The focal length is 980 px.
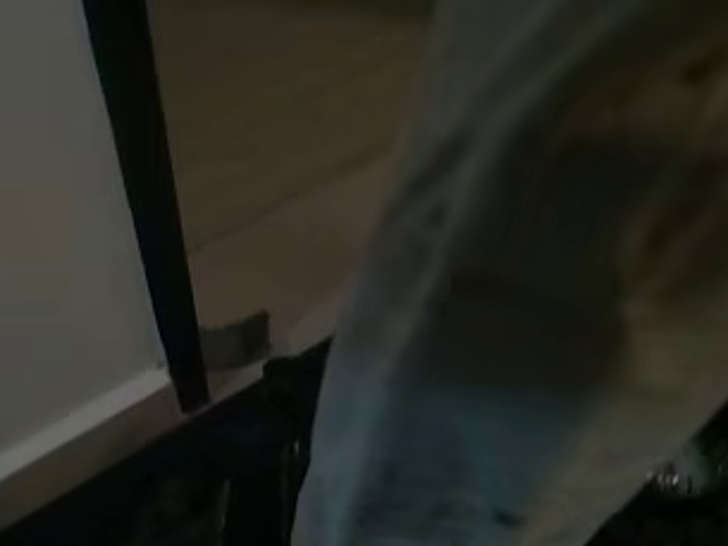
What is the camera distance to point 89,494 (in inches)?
20.87

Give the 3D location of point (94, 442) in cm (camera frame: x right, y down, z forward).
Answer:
(-14.7, 9.2, 51.7)

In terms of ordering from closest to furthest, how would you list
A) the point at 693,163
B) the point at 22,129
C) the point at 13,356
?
the point at 693,163 < the point at 22,129 < the point at 13,356

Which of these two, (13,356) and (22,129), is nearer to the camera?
(22,129)

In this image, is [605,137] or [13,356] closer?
[605,137]

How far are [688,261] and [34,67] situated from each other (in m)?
0.332

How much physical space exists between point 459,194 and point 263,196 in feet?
1.980

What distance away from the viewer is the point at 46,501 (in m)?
0.525

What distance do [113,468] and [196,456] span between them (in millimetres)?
49

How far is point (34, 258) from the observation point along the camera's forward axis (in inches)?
16.13

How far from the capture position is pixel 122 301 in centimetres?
46.5

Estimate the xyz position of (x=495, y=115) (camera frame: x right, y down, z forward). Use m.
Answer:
(0.006, -0.007, 0.047)

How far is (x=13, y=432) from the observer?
485mm

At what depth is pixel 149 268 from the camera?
0.453 m

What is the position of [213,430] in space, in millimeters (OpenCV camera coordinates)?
(-86, 90, 547)

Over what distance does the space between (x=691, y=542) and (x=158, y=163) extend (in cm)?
31.4

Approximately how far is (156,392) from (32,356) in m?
0.088

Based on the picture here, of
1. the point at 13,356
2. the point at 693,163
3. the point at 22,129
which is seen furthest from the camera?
the point at 13,356

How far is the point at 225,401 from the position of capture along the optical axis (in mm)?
559

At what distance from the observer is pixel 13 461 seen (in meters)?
0.492

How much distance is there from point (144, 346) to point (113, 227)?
9.7 centimetres

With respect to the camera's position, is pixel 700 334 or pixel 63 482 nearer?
pixel 700 334

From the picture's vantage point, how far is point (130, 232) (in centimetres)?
43.4
